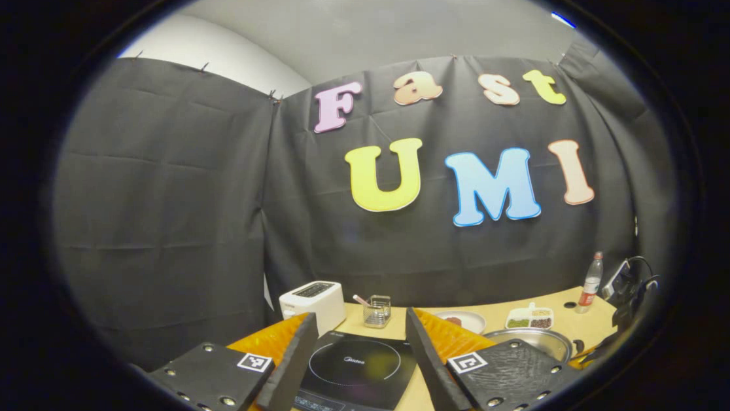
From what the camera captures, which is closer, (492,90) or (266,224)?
(492,90)

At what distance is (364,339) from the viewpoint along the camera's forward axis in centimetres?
46.1

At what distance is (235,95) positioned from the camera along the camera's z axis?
0.992m

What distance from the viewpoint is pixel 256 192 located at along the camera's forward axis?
3.422 feet

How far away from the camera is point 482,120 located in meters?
0.761

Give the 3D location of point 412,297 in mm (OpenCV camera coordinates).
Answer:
(204, 444, 799)

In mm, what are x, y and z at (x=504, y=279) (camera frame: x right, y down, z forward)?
(574, 341, 673)

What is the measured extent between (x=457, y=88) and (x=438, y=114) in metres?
0.227

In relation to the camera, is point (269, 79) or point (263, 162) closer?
point (263, 162)

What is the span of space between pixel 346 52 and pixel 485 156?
2281mm

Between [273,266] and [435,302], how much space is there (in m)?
0.834

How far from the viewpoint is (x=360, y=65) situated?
2094mm

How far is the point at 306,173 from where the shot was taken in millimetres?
1027

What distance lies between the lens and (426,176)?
82.2cm

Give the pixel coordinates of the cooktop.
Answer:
[356, 376]

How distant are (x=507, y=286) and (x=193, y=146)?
64.21 inches

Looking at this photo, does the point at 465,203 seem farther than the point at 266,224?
No

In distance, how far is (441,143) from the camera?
81.8cm
